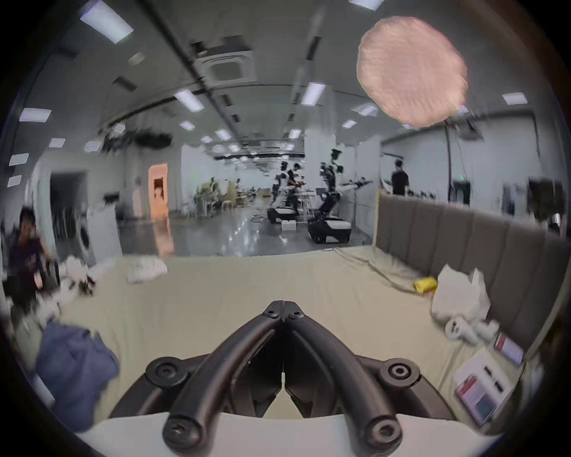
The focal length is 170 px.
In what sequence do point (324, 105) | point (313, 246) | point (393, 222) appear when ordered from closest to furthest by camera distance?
point (393, 222), point (313, 246), point (324, 105)

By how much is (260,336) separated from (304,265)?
784 mm

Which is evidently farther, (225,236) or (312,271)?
(225,236)

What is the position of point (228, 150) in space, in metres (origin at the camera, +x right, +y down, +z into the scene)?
(-2.411, -3.258, 6.348)

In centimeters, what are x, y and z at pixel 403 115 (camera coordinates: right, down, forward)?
(82.8, -79.6, 81.4)

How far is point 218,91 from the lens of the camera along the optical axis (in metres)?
3.951

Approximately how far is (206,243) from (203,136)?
5.426 m

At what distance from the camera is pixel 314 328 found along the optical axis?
2.94 inches

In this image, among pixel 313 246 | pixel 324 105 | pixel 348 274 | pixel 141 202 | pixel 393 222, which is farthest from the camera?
pixel 141 202

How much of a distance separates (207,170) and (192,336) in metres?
7.112

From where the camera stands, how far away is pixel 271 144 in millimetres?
6751

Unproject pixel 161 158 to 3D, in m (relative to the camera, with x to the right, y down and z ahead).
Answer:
(-5.195, -2.940, 5.423)

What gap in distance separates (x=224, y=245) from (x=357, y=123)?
6583 millimetres

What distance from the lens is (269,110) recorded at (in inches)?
205.44

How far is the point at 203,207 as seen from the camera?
5.888m

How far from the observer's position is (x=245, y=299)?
572 millimetres

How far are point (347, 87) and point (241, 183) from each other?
5473mm

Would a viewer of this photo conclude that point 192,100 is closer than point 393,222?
No

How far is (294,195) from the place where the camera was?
4.157 meters

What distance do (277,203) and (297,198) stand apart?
1.744ft

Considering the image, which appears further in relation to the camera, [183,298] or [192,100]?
[192,100]

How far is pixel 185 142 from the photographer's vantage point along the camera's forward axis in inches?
221.06

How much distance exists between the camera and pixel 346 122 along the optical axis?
5.455m
